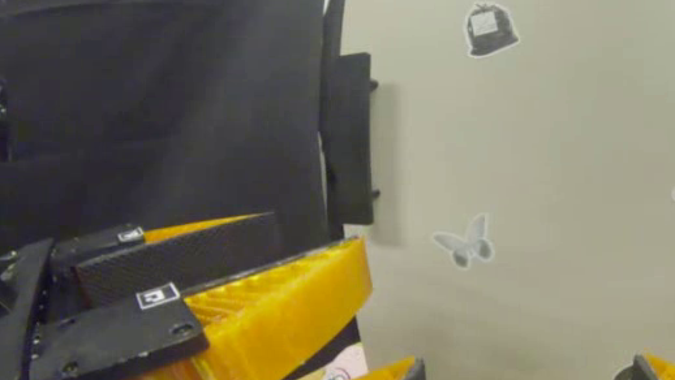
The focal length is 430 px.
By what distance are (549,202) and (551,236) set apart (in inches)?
1.01

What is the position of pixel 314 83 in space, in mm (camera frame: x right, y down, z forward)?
(-70, -280, 978)

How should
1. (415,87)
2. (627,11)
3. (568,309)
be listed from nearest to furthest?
(627,11) → (568,309) → (415,87)

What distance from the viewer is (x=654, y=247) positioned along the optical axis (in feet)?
0.644

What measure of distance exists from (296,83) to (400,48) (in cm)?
70.9

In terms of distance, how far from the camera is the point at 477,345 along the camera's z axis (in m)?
0.278

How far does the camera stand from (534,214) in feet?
0.793

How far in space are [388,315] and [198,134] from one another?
2.337 feet

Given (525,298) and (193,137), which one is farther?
(193,137)

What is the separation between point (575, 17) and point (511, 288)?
0.213m

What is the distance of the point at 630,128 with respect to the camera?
200mm

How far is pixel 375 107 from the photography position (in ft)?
0.999

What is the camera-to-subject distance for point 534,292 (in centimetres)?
24.7

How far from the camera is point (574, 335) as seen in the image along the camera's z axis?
0.233 m

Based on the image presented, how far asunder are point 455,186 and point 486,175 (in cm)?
2.4

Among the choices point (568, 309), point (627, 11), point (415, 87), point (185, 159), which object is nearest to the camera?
point (627, 11)

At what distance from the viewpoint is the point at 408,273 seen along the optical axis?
30.3 centimetres

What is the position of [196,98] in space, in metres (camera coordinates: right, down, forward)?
(-0.334, -0.220, 0.878)

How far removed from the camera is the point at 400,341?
12.48 inches

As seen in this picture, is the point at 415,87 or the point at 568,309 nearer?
the point at 568,309

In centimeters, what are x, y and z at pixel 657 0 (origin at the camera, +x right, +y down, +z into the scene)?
(18.2, -14.4, 17.8)

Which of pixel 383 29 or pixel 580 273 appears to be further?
pixel 383 29

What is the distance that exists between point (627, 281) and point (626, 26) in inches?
7.53
